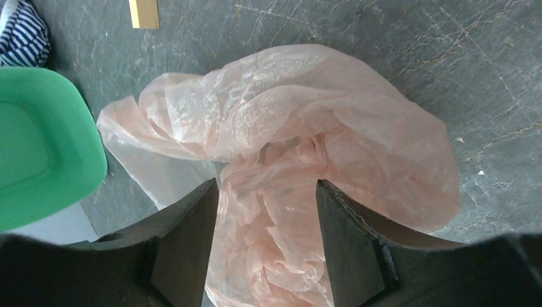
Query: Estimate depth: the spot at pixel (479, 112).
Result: 163 mm
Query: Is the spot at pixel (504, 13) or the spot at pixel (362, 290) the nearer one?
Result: the spot at pixel (362, 290)
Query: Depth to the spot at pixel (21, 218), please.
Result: 396 mm
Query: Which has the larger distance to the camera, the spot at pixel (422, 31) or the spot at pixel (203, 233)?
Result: the spot at pixel (422, 31)
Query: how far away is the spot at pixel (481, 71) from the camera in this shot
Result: 157 mm
